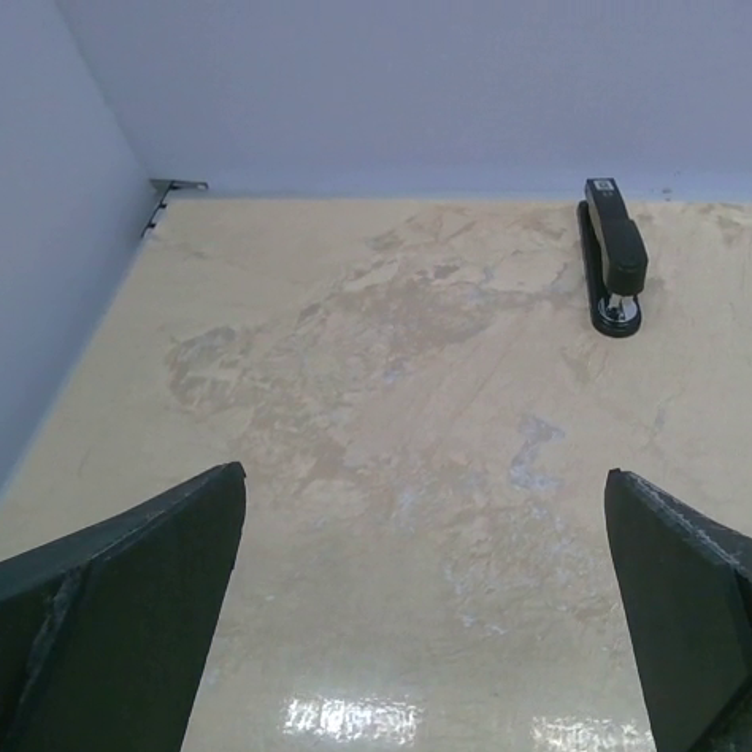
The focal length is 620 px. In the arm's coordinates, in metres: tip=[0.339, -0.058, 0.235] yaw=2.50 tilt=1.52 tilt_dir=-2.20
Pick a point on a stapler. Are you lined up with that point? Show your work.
Stapler: pixel (614, 253)
Going straight down, the gripper lands at: (469, 698)
Gap right in the image ≈ 0.108 m
Gap up in the image ≈ 0.265 m
Image right, in the arm's axes = (cos(yaw), sin(yaw)) = (cos(2.50), sin(2.50)) = (-0.801, 0.598)
Image up, in the arm's axes = (-sin(yaw), cos(yaw)) = (-0.598, -0.801)
Move = gap right * image right + gap up * image up = 0.108 * (-0.801, 0.598) + 0.265 * (-0.598, -0.801) = (-0.245, -0.148) m
Goal = tip + move = (0.339, -0.058) + (-0.245, -0.148) = (0.094, -0.206) m
Distance to move = sqrt((-0.245)^2 + (-0.148)^2) = 0.286 m
Lined up (within 0.02 m)? 0.286 >= 0.02, so no
